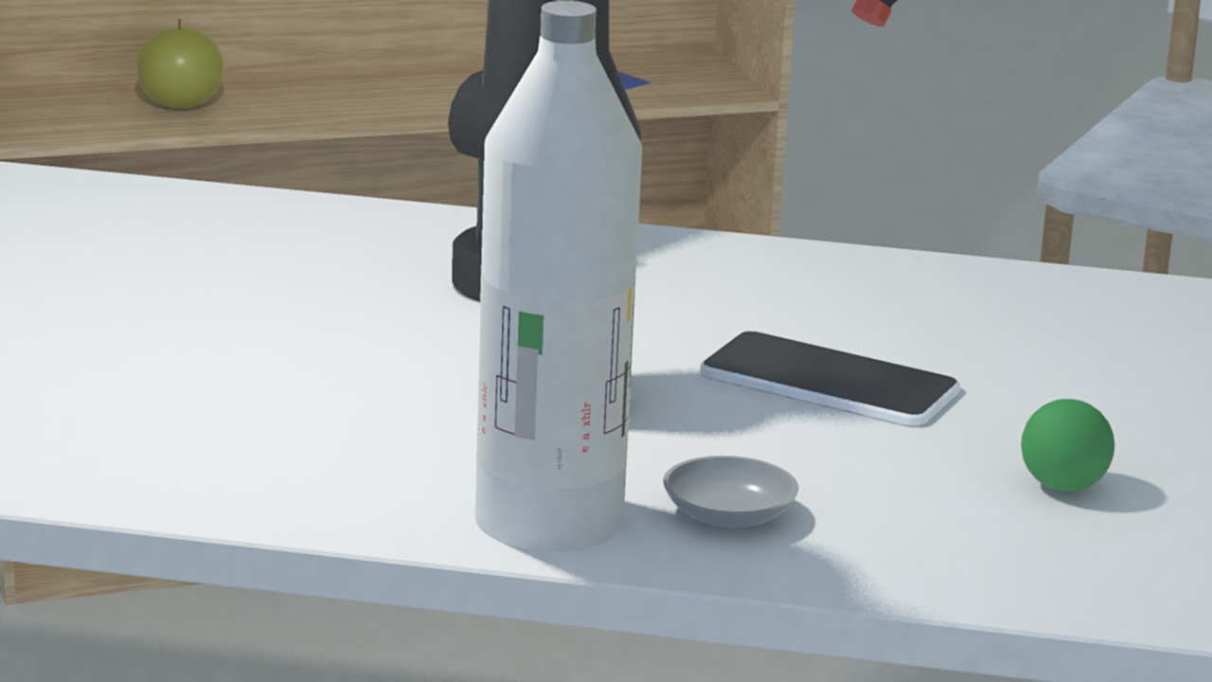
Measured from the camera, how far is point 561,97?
1.608 m

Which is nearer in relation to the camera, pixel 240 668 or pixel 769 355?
pixel 769 355

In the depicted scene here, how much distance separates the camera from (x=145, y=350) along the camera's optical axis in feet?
6.370

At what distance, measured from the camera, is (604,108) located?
1.617 m

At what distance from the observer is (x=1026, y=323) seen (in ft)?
6.733

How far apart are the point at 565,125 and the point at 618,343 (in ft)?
0.443

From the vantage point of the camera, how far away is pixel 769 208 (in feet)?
9.880

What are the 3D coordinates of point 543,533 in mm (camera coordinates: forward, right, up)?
(1689, -36, -111)

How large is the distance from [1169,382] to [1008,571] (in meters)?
0.325

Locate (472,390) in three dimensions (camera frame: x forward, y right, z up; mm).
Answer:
(1903, -86, -32)

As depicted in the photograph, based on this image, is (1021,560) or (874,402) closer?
(1021,560)

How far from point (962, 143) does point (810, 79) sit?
1.175ft

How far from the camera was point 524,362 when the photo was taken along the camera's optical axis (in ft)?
5.420

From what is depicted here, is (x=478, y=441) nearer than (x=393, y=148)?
Yes

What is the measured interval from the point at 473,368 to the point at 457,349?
3.5 centimetres

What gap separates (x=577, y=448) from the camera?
1671 millimetres

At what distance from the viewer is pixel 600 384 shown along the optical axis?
1.663 m
